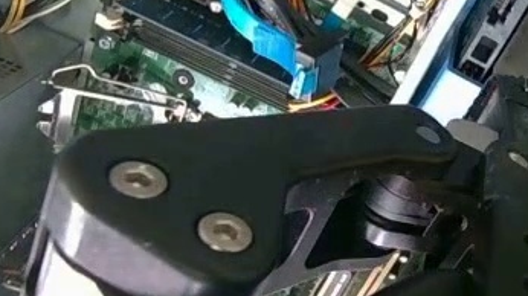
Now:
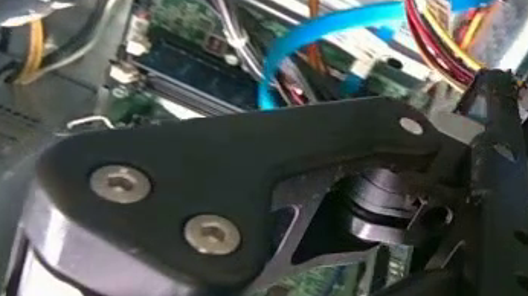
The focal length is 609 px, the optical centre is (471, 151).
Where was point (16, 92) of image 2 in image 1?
[1, 40]
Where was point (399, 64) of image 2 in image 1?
[383, 17]
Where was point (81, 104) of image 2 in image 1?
[67, 55]
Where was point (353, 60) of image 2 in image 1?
out of view
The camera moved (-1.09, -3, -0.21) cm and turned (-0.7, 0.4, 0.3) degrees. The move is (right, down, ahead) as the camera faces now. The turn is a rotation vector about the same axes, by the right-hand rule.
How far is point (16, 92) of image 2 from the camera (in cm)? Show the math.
Match in image 1: (1, 40)
Lens distortion: too large to triangulate
Estimated depth ≈ 31.0 cm
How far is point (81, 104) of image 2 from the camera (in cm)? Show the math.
Match in image 1: (67, 55)
Lens distortion: too large to triangulate
Estimated depth ≈ 32.6 cm
